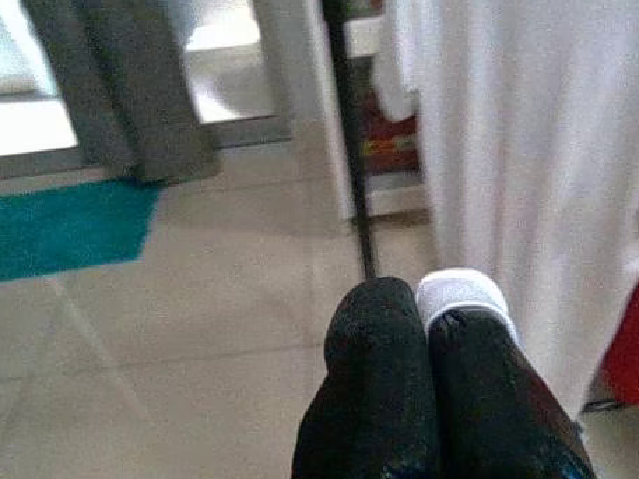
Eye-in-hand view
**Question:** Estimate the depth separation of the spot at (618, 435) relative to the spot at (620, 217). (Unit: inches) No need to be exact. Tell me briefly.
**Answer:** 12 inches, approximately.

**Question:** What distance separates the spot at (45, 18) from the spot at (620, 217) in inches? No need to be exact. Tell me briefly.
**Answer:** My estimate is 44 inches.

**Question:** What's the depth to the spot at (45, 18) in inches? No need to be exact. Tell me briefly.
**Answer:** 46 inches.

